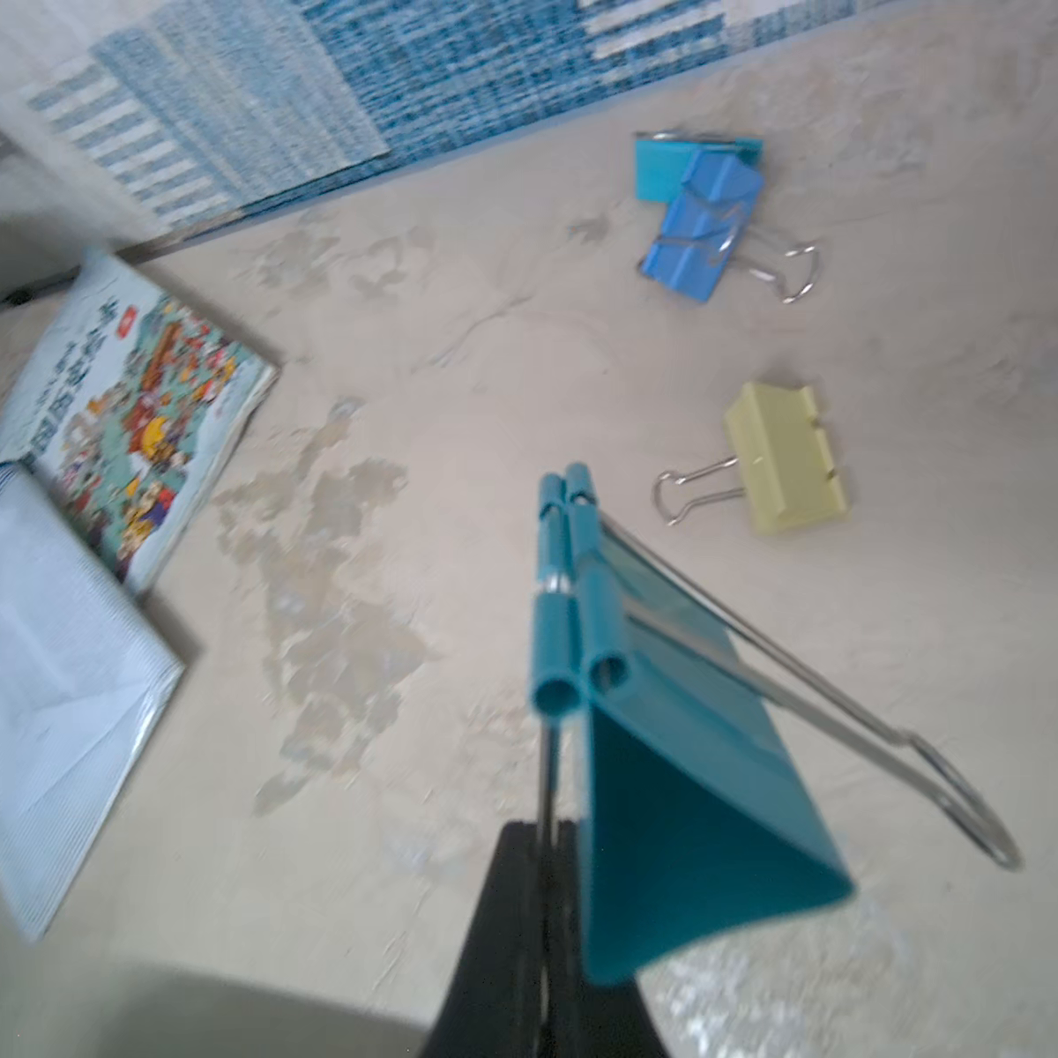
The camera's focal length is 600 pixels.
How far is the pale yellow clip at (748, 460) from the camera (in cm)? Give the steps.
Real size ≈ 7.2 cm
Endpoints: (653, 485), (828, 440)
Size in the image = √((828 - 653)² + (485 - 440)²) = 181 px
Distance from the camera = focal length · real size / size in the image = 600 · 7.2 / 181 = 23.9 cm
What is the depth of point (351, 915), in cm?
26.6
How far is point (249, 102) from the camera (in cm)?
36.8
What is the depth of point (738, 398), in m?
0.244
